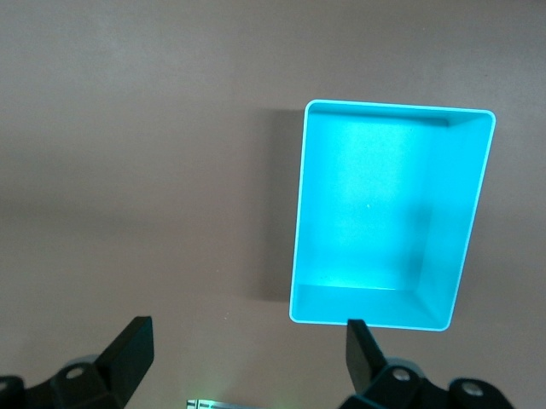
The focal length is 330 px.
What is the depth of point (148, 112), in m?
0.52
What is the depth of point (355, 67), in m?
0.49
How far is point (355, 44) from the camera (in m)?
0.49
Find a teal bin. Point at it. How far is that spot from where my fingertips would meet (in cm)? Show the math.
Where the fingertips would meet: at (253, 325), depth ≈ 16.4 cm
Teal bin: at (391, 176), depth ≈ 53.3 cm
Ahead = object depth - fingertip depth = 53.3 - 16.4 = 36.9 cm
Right of the fingertips ≈ 19.9 cm
Down from the fingertips ≈ -10.7 cm
Straight-line distance = sqrt(ahead^2 + right^2 + down^2) = sqrt(36.9^2 + 19.9^2 + (-10.7)^2) = 43.3 cm
